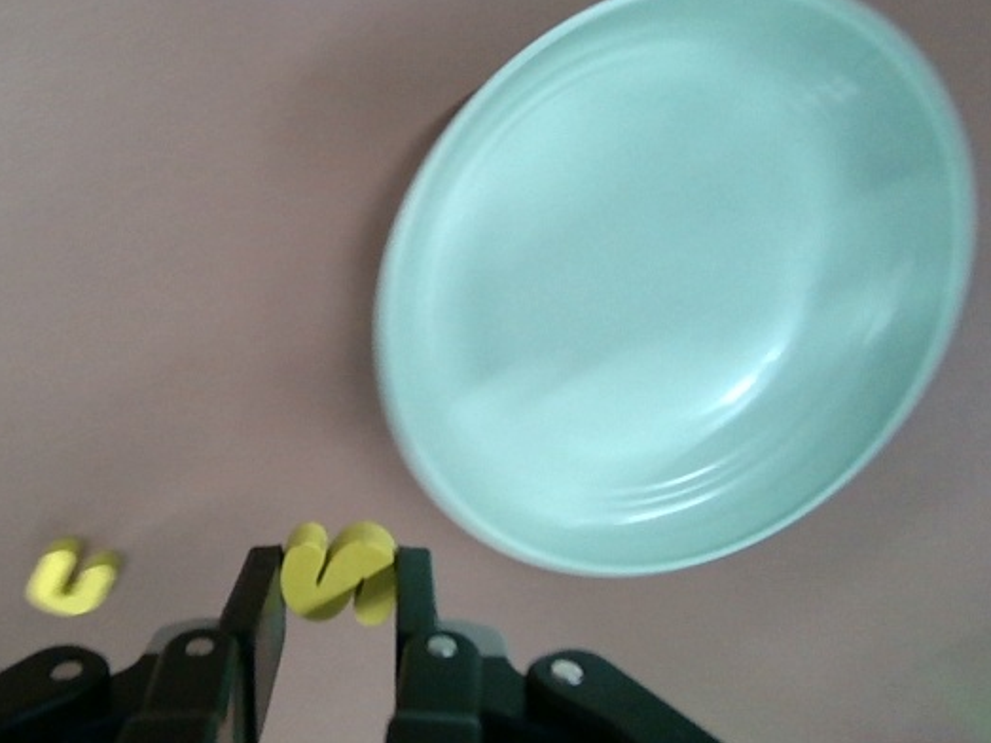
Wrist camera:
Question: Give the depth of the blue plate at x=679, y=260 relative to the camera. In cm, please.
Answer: 24.9

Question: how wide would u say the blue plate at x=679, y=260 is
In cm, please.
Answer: 19.9

